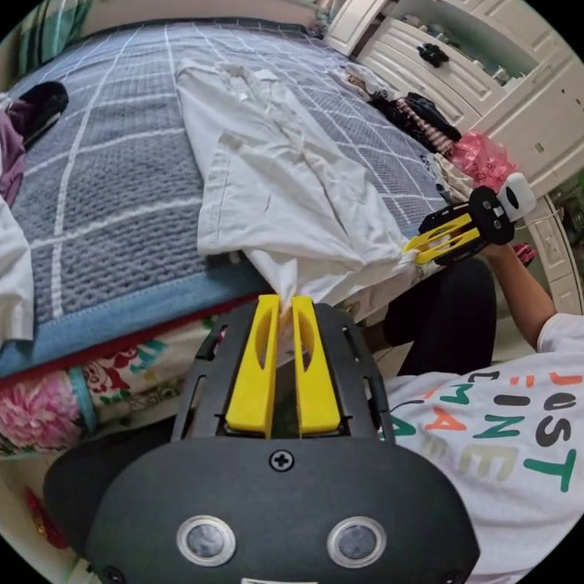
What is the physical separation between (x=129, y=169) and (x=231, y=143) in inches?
5.88

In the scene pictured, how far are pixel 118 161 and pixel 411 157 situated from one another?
87.6 centimetres

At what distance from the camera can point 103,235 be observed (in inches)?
6.90

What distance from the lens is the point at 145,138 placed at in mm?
234

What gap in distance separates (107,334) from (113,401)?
7.3 cm

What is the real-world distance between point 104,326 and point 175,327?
0.231 ft

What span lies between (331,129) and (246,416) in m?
0.633

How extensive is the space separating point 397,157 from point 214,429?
790 millimetres

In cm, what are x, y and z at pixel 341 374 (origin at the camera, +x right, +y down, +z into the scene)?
(1.9, 3.1, 7.6)

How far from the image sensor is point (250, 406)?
65 mm

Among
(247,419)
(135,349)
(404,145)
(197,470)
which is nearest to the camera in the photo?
(197,470)

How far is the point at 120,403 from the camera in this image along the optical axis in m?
0.156

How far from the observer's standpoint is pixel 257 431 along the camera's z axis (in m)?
0.059

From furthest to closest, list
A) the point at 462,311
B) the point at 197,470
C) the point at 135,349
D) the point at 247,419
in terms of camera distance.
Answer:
1. the point at 462,311
2. the point at 135,349
3. the point at 247,419
4. the point at 197,470

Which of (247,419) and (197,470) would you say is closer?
(197,470)

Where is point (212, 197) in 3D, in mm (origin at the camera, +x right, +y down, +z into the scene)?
(-92, -111, 223)

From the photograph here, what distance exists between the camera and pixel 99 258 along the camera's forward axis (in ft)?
0.546

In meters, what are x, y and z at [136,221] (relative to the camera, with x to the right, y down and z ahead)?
(-0.176, -0.081, 0.195)

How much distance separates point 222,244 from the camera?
206 millimetres

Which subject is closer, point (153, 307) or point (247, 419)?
point (247, 419)

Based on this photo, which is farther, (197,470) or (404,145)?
(404,145)

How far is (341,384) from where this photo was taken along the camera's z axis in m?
0.073

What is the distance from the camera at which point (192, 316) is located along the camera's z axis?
0.195 metres
